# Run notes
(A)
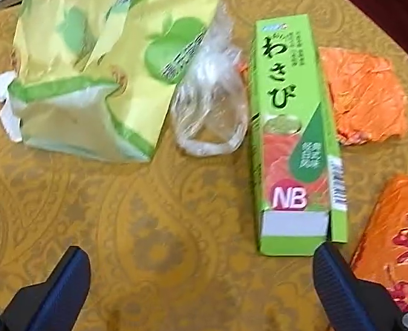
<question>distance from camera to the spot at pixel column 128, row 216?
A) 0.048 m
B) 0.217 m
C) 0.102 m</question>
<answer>B)</answer>
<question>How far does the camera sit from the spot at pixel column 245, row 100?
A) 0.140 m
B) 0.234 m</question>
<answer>B)</answer>
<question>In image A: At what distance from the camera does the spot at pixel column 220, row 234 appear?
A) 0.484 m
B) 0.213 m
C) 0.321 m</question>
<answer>B)</answer>
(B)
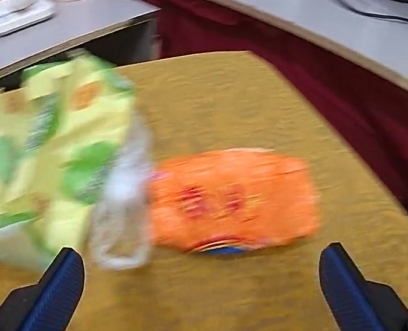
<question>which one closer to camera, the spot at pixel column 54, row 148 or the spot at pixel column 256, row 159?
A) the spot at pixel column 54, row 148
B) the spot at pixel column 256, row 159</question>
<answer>A)</answer>
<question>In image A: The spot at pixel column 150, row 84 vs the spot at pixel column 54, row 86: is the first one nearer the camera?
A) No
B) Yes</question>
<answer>A)</answer>
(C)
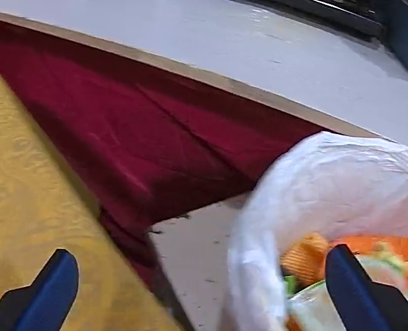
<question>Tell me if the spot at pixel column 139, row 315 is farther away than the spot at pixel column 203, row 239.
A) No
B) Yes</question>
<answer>A)</answer>
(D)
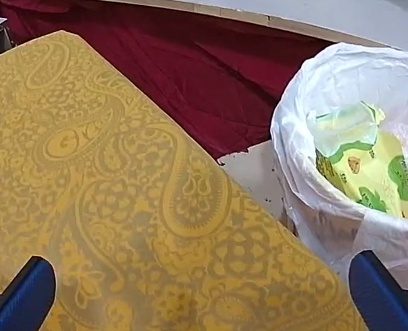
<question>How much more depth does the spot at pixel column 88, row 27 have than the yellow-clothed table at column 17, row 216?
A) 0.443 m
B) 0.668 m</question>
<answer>A)</answer>
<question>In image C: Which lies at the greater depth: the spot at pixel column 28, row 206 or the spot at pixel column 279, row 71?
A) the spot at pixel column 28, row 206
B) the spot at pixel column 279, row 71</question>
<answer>B)</answer>
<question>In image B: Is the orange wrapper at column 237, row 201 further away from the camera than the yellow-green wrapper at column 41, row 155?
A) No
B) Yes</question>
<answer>B)</answer>
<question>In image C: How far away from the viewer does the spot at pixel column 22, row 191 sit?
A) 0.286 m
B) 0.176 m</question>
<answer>A)</answer>
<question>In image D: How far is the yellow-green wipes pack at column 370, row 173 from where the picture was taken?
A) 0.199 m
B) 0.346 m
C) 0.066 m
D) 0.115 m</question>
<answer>B)</answer>
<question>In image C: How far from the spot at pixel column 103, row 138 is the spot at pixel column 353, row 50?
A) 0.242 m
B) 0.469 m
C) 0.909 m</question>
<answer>B)</answer>
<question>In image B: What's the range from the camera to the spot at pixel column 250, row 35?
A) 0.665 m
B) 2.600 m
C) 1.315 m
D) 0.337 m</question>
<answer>A)</answer>
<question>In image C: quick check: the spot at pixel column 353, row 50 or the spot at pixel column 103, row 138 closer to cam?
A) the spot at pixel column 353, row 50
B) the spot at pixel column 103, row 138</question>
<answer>A)</answer>
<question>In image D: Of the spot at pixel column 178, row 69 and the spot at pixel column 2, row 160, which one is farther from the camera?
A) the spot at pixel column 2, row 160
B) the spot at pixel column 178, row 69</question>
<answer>B)</answer>
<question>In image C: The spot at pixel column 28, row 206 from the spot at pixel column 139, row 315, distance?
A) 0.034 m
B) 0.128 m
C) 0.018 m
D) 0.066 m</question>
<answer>B)</answer>
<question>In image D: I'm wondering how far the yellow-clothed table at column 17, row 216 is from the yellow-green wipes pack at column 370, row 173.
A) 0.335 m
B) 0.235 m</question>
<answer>A)</answer>
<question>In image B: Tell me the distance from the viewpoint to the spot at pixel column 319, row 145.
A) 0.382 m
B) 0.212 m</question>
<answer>A)</answer>
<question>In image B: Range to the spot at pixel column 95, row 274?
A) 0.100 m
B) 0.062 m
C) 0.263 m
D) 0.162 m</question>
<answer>C)</answer>
